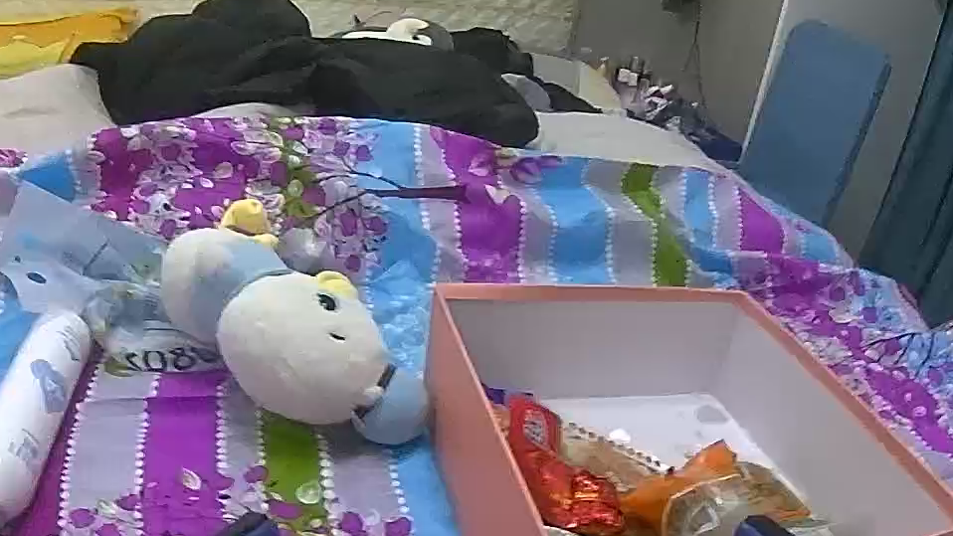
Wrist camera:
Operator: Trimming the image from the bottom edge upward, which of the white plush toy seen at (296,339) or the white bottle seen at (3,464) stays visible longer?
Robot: The white plush toy.
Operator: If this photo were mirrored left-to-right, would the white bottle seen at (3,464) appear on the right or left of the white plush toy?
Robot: Right.
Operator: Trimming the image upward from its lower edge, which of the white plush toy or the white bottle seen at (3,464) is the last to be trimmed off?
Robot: The white plush toy.
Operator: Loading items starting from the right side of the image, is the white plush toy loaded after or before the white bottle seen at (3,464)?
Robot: Before.
